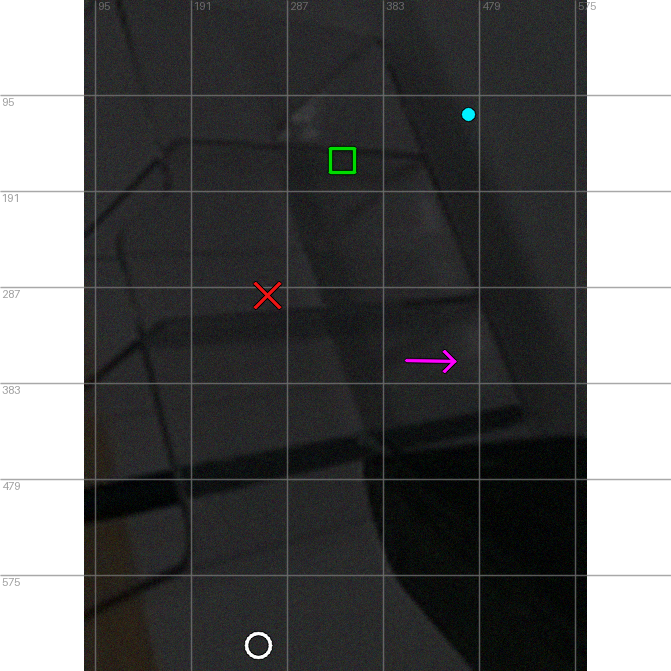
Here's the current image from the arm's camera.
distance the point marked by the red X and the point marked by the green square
Measured point to point, the point marked by the red X and the point marked by the green square are 50 millimeters apart.
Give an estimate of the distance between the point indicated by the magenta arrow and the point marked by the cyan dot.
distance from the point indicated by the magenta arrow to the point marked by the cyan dot is roughly 65 millimeters
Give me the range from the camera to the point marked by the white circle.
From the lens, the point marked by the white circle is about 337 millimeters away.
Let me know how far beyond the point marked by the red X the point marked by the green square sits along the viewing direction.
Depth-wise, the point marked by the green square exceeds the point marked by the red X by 33 millimeters.
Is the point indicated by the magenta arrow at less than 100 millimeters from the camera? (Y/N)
N
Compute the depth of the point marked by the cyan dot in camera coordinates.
The camera is separated from the point marked by the cyan dot by 256 millimeters.
